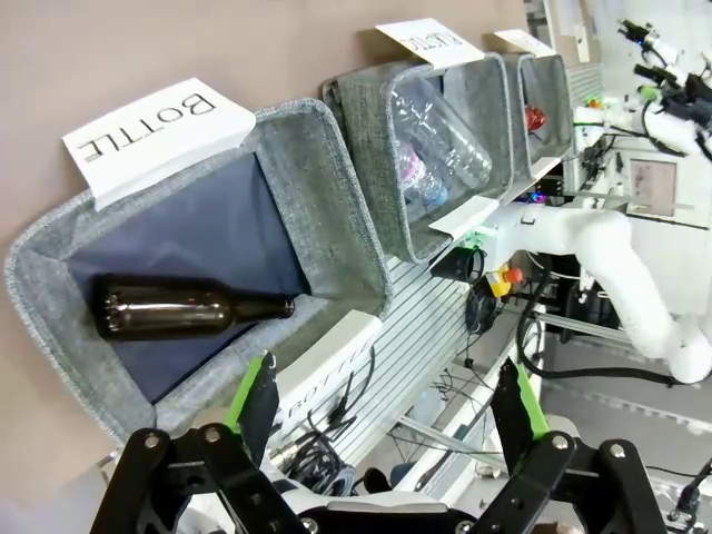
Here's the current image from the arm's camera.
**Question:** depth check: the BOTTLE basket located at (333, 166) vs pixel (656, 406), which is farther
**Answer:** Pixel (656, 406).

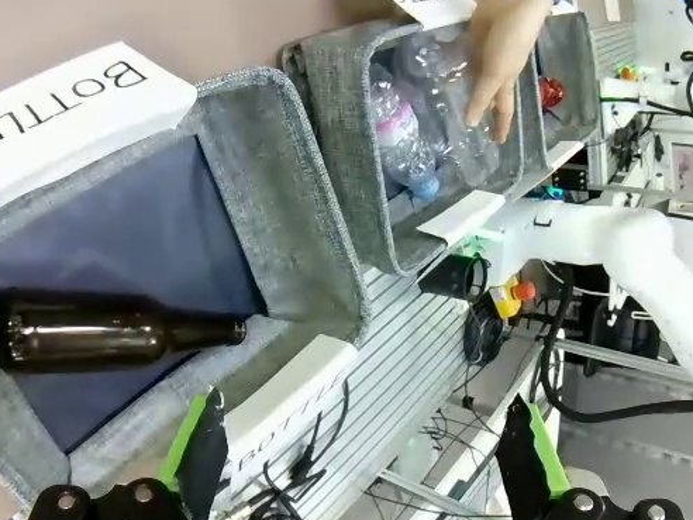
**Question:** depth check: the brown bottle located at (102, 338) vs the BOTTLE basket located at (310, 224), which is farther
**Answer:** The BOTTLE basket.

